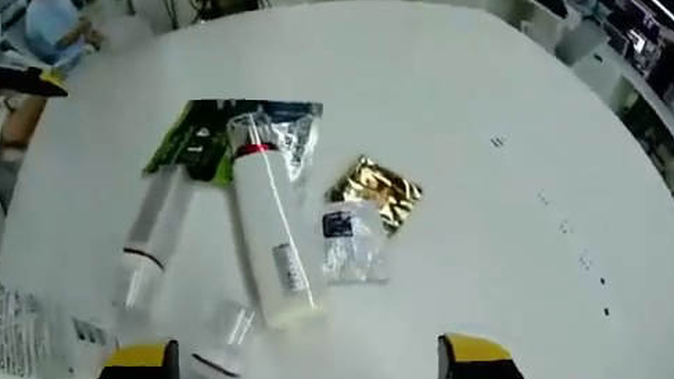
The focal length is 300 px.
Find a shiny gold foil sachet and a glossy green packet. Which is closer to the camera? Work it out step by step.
Shiny gold foil sachet: at (376, 185), depth ≈ 24.3 cm
Glossy green packet: at (196, 133), depth ≈ 27.9 cm
Depths: 24.3 < 27.9
Answer: shiny gold foil sachet
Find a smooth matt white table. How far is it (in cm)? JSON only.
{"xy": [493, 71], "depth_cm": 38.5}
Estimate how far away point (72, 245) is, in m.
0.212
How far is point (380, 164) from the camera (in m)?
0.259
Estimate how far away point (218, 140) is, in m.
0.270
